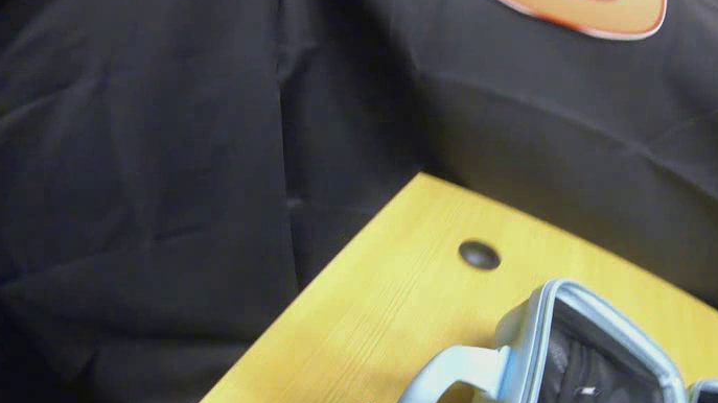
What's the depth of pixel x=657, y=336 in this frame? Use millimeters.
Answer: about 264 mm
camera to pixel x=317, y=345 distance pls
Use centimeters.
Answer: about 25.3 cm
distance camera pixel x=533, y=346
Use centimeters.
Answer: about 13.8 cm
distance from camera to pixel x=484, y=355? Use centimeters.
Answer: about 13.6 cm
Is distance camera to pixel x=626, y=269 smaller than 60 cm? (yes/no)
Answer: yes
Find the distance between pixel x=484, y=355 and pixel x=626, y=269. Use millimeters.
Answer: about 410 mm
